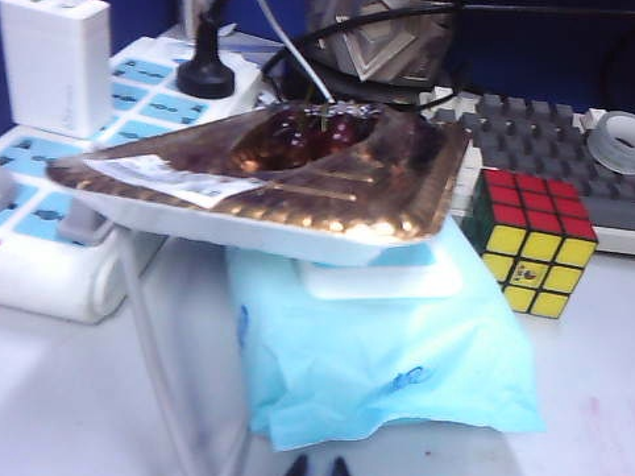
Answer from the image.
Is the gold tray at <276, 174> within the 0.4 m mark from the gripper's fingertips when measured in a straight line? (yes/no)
yes
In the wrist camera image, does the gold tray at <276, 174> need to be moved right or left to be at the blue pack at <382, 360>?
right
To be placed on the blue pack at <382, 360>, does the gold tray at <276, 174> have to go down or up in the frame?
down
